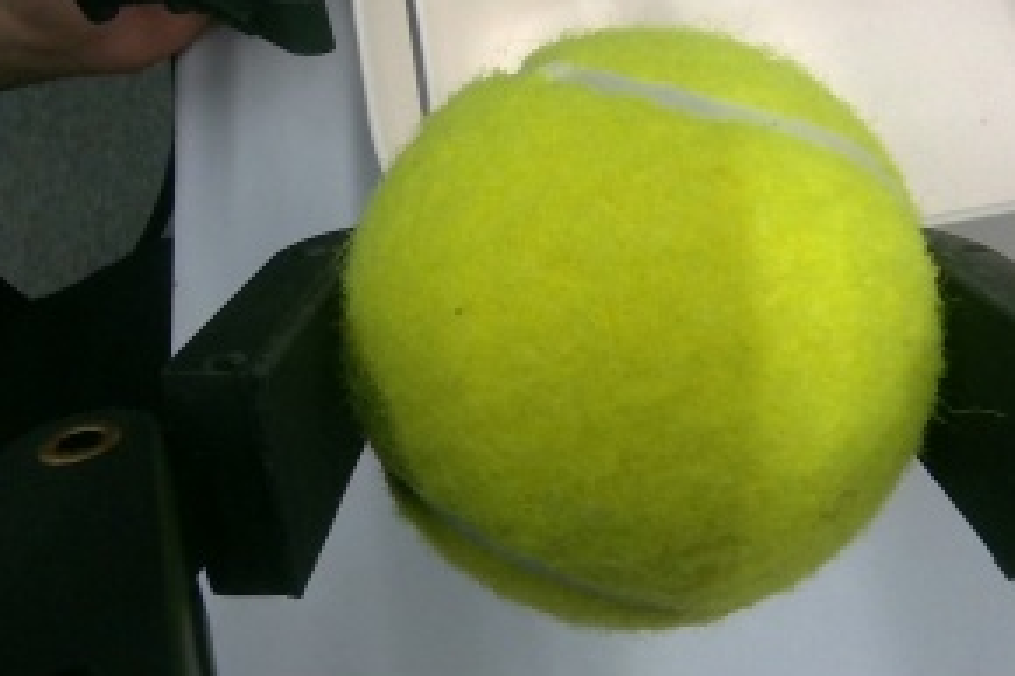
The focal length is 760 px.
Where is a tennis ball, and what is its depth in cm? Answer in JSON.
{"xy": [642, 306], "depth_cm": 6.8}
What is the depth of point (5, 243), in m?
1.10
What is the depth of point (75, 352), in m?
0.39
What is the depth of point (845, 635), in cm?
24.3
